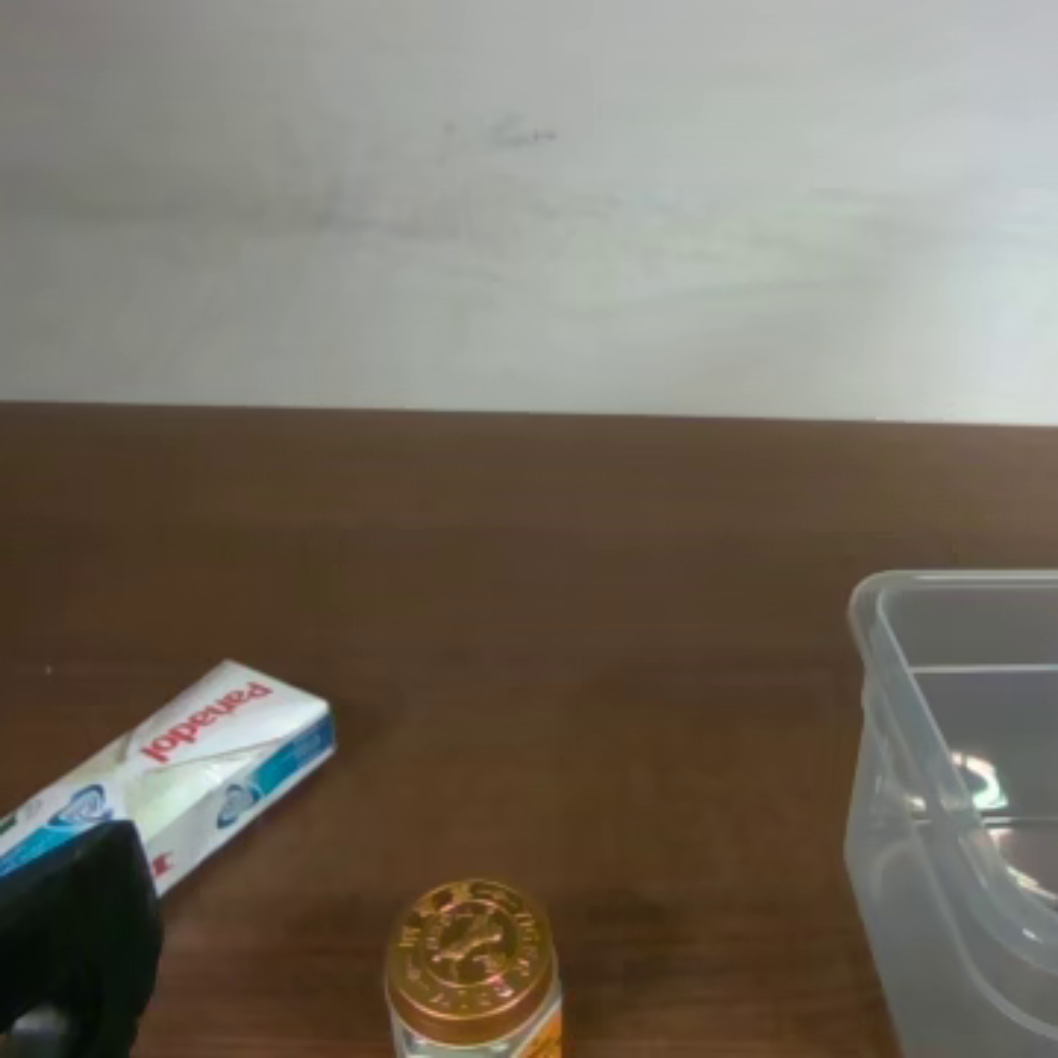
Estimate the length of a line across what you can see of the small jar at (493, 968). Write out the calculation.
True span ≈ 4.0 cm
Opposite edges: (386, 968), (556, 968)
Span in pixels = 556 - 386 = 170 px
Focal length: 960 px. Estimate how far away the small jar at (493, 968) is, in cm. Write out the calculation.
Depth = focal length · true span / span in pixels = 960 · 4.0 / 170 = 22.6 cm
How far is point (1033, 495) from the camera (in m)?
0.566
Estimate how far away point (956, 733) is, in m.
0.312
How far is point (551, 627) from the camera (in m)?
0.428
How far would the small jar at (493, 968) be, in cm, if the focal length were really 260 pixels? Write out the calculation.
Depth = focal length · true span / span in pixels = 260 · 4.0 / 170 = 6.1 cm
